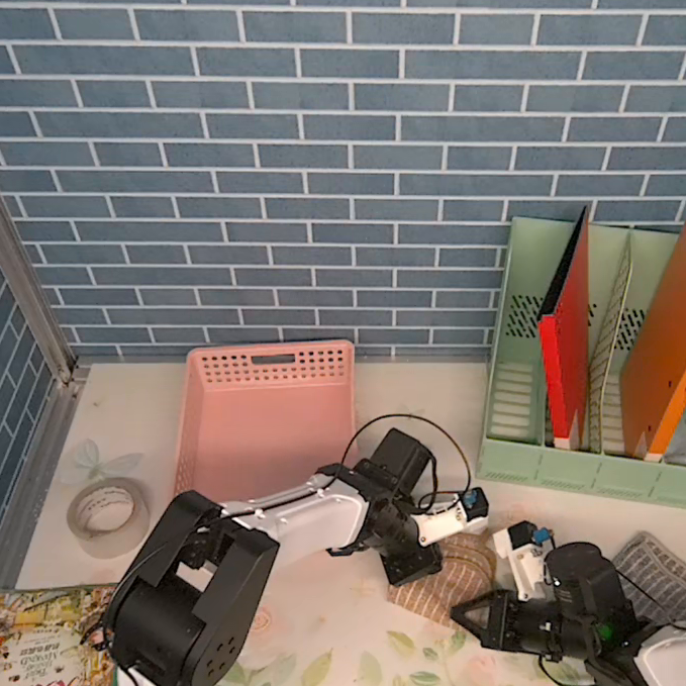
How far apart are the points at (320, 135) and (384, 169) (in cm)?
9.6
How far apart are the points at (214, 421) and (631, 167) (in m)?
0.702
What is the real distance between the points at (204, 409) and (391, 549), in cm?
44.1
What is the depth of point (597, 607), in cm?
72.3
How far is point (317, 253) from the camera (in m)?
1.105
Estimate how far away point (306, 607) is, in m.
0.962
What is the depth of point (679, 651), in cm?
63.5
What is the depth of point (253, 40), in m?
0.874
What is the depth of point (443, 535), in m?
0.889
